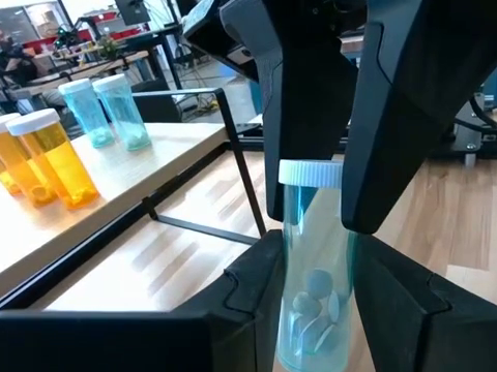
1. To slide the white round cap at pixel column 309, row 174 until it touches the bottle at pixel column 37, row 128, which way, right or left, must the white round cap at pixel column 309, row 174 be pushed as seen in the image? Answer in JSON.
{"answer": "left"}
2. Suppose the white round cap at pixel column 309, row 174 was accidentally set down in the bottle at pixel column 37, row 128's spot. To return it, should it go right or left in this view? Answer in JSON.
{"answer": "right"}
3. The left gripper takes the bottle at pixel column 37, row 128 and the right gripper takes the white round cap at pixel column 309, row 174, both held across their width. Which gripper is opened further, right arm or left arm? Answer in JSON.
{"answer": "left arm"}
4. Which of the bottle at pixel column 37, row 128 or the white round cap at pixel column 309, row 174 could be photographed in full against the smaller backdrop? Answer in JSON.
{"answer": "the white round cap"}
